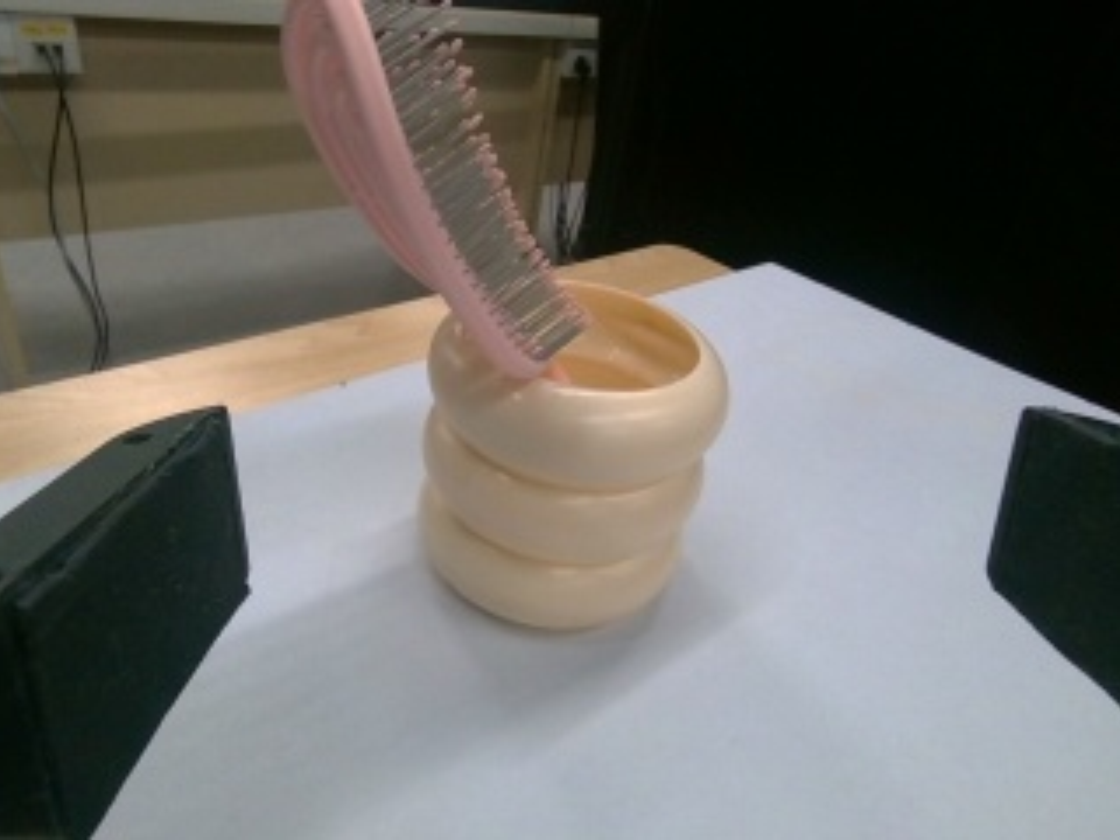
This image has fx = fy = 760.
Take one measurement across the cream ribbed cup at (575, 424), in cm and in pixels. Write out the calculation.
Real size ≈ 12.7 cm
Edges: (565, 628), (582, 286)
Size in pixels = √((582 − 565)² + (628 − 286)²) = 342 px
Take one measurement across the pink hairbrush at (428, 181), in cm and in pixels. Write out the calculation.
Real size ≈ 3.4 cm
Edges: (363, 210), (491, 153)
Size in pixels = √((491 − 363)² + (210 − 153)²) = 140 px
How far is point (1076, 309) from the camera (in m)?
1.019
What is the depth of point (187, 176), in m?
1.378
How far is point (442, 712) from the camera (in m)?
0.245
